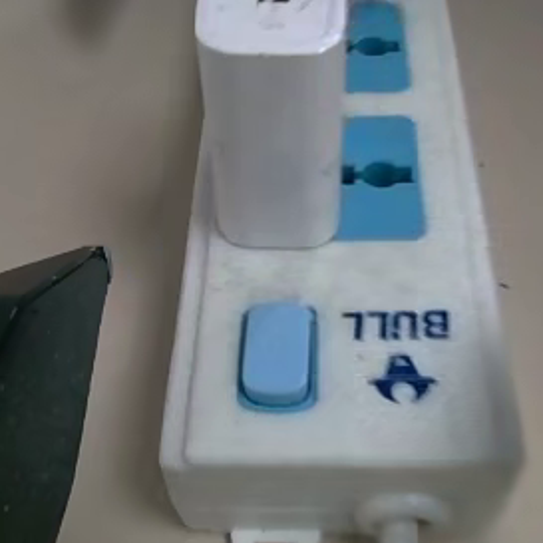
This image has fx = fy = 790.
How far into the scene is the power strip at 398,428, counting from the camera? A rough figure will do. Approx. 5 inches.
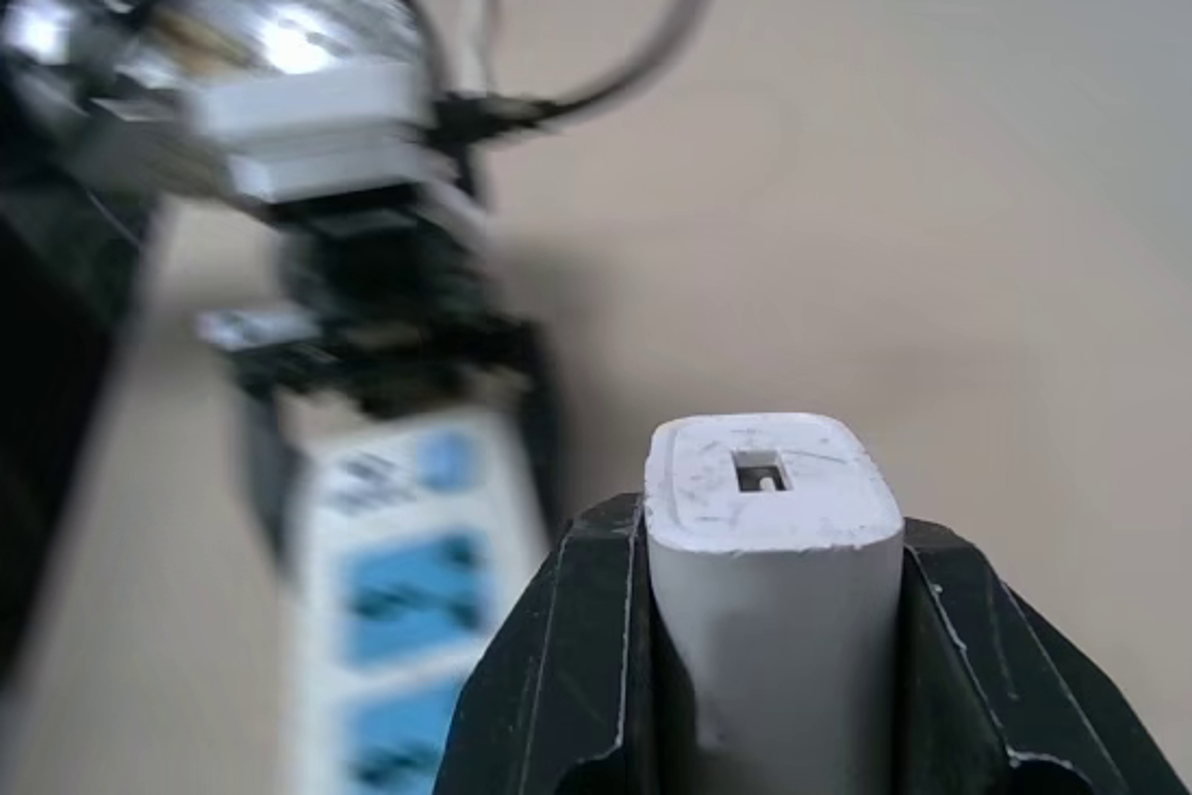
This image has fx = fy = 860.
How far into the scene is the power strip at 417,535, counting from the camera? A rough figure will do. Approx. 8 inches.
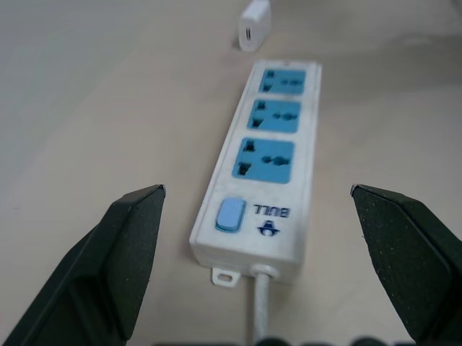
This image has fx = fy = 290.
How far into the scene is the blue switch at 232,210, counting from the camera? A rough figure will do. Approx. 6 inches.
